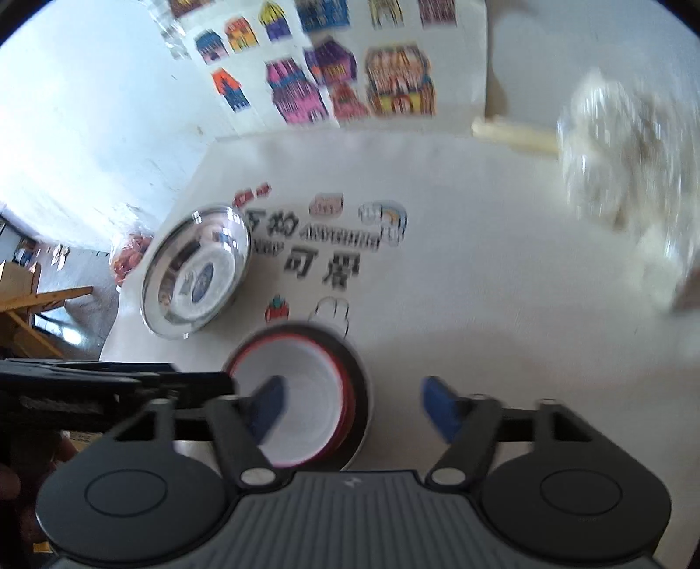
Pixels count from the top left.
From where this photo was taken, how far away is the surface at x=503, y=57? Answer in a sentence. The surface at x=503, y=57 has a depth from the camera of 226 mm.
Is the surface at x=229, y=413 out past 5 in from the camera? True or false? False.
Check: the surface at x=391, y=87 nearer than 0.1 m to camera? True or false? False.
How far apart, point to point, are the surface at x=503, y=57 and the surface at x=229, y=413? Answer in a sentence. A straight line from the surface at x=503, y=57 to the surface at x=229, y=413 would be 360 mm long.
